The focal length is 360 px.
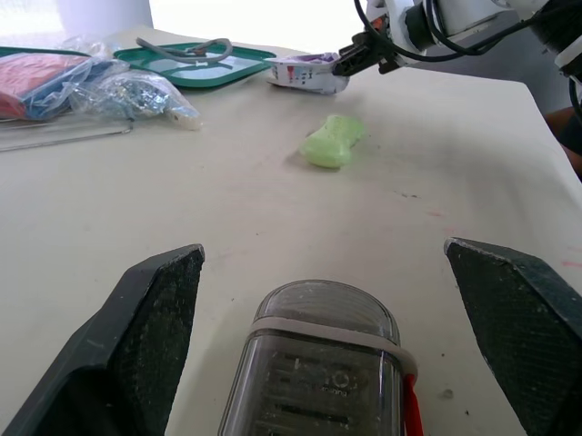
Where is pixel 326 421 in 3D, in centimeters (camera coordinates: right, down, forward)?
(1.1, 6.6, 11.6)

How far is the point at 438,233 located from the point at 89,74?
1.467 ft

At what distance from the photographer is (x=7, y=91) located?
1.247 ft

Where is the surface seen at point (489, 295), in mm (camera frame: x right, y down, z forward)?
(45, 18, 81)

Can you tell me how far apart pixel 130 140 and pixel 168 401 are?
13.96 inches

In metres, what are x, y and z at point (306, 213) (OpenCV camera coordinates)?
(0.011, -0.004, 0.279)

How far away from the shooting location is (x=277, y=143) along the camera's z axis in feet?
1.234

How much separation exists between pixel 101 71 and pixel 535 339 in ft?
1.757

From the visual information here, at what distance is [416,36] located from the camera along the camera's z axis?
390mm

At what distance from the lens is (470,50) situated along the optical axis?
368 mm

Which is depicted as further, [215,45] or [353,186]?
[215,45]

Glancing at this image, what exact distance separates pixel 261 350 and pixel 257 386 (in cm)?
1.4

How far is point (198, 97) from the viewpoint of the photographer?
48.4 centimetres

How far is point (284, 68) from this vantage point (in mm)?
497

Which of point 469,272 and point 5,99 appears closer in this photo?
point 469,272

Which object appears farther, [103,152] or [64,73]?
[64,73]

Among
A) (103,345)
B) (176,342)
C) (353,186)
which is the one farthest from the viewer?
(353,186)

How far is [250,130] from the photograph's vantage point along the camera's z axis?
403 millimetres

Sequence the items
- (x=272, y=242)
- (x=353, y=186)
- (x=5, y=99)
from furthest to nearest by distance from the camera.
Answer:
(x=5, y=99), (x=353, y=186), (x=272, y=242)

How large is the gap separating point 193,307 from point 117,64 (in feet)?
1.626

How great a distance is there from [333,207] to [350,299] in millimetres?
132

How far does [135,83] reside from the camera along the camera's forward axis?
405 mm

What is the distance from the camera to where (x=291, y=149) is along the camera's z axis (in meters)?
0.367
